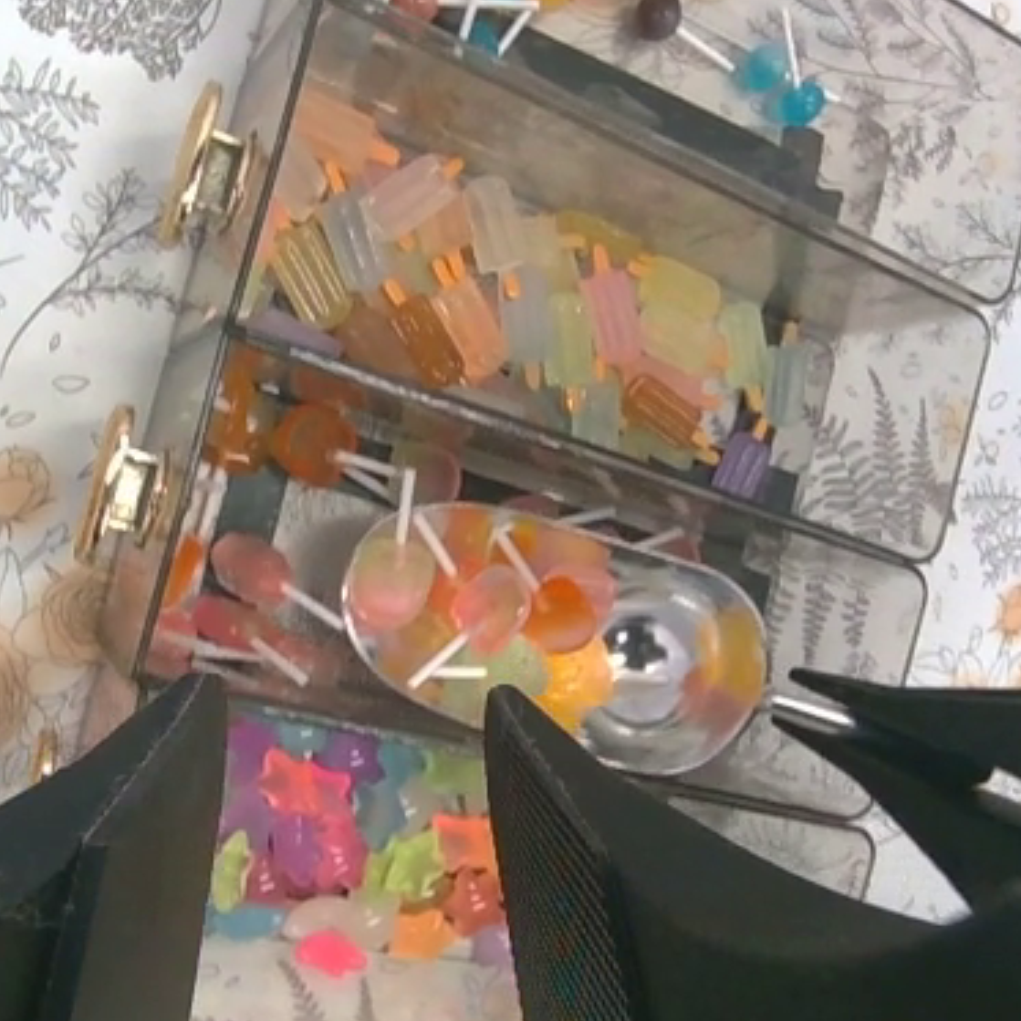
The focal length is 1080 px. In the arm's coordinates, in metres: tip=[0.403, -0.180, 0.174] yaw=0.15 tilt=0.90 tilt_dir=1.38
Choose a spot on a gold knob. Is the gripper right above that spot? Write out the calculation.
Gold knob: pixel (209, 179)
Going straight down, the gripper lands at: (150, 621)
Gap right in the picture ≈ 0.012 m
Gap up in the picture ≈ 0.107 m
Picture right, in the arm's axes = (cos(yaw), sin(yaw)) = (cos(0.15), sin(0.15)) = (0.989, 0.149)
Picture up, in the arm's axes = (-sin(yaw), cos(yaw)) = (-0.149, 0.989)
Move = gap right · picture right + gap up · picture up = 0.012 · (0.989, 0.149) + 0.107 · (-0.149, 0.989) = (-0.004, 0.108) m
Goal = tip + move = (0.403, -0.180) + (-0.004, 0.108) = (0.399, -0.072) m
Distance to move = √((-0.004)² + 0.108²) = 0.108 m
Lined up (within 0.02 m)? 0.108 ≥ 0.02, so no
